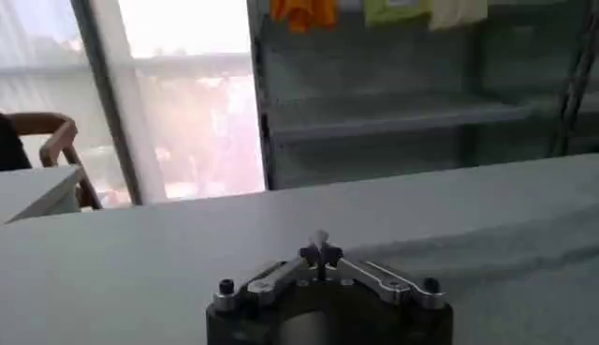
the shirt at pixel (524, 258) distance to camera:
29 cm.
camera depth of the surface at (295, 217):
37 cm.
the shirt at pixel (524, 258) → the surface at (30, 250) length:
51 cm.
closer one (the surface at (30, 250), the surface at (448, 156)):
The surface at (30, 250).
sensor-to-surface at (473, 75) distance:
134 cm.
